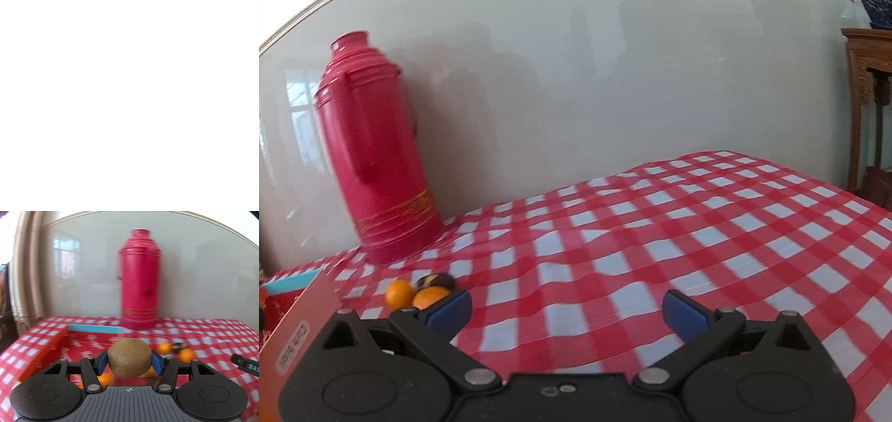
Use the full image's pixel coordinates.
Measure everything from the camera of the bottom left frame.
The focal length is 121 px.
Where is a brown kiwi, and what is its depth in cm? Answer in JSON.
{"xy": [129, 358], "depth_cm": 11.5}
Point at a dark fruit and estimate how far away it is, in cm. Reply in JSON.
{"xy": [179, 345], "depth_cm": 29.7}
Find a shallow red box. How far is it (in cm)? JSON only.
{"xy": [90, 342], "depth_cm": 35.2}
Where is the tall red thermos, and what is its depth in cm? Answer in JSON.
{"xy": [140, 279], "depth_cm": 36.3}
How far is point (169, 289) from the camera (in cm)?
51.9
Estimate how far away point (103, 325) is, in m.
0.469
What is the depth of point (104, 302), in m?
0.567
